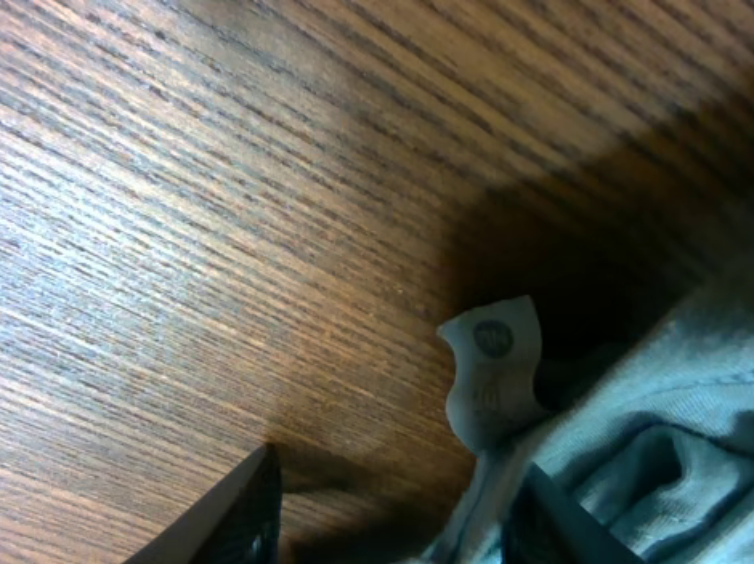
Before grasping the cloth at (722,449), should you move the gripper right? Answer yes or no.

Yes

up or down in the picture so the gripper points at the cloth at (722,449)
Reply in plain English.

Move the hand up.

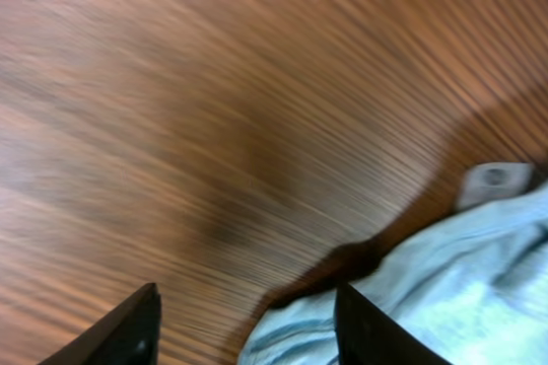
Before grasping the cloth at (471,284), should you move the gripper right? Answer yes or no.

Yes

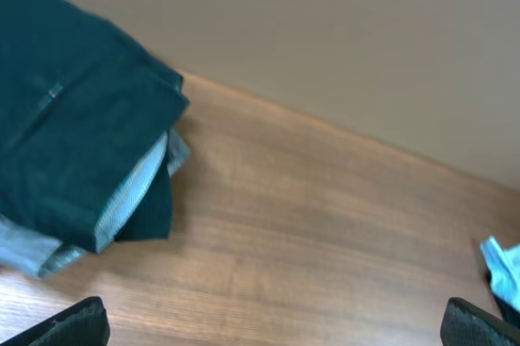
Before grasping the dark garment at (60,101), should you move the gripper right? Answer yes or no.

No

